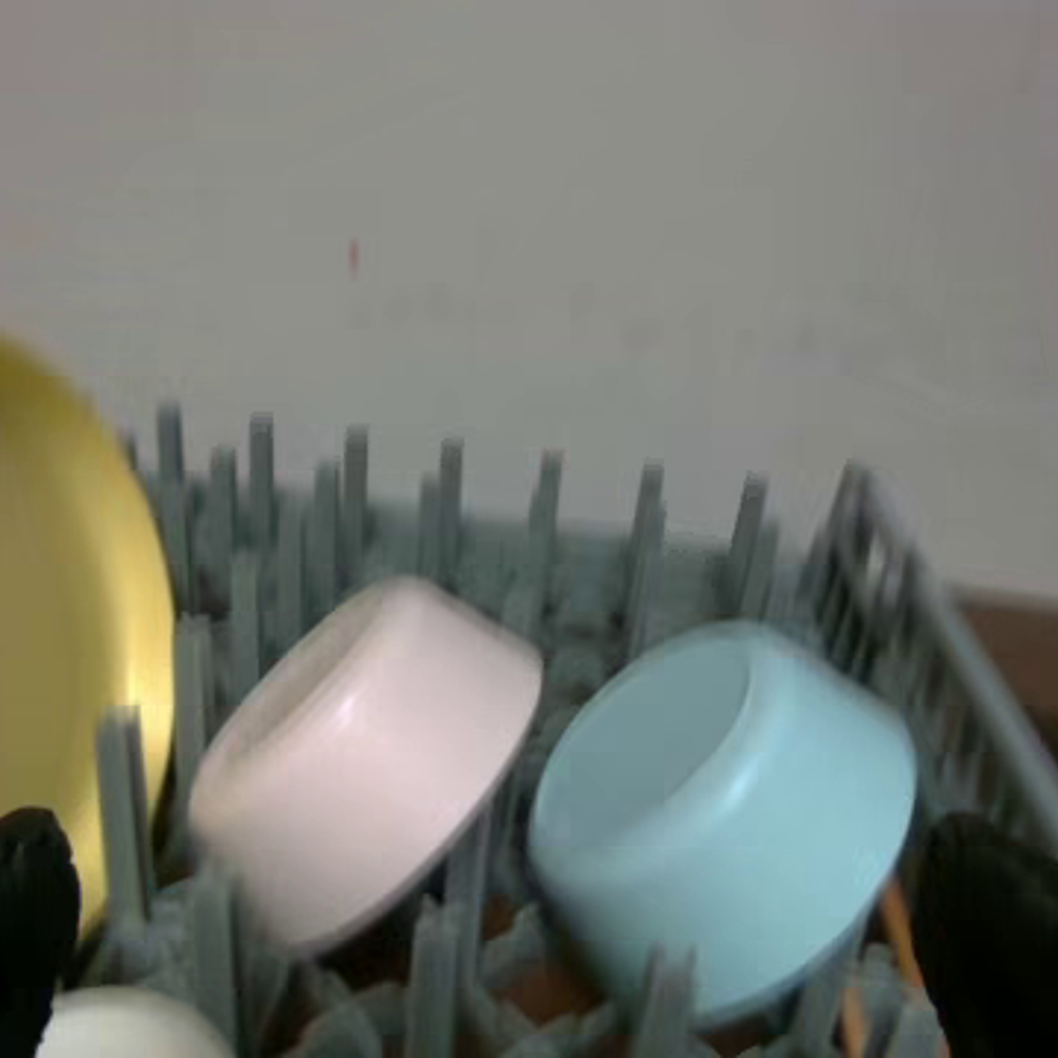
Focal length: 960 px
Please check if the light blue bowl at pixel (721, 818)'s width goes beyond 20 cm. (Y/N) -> N
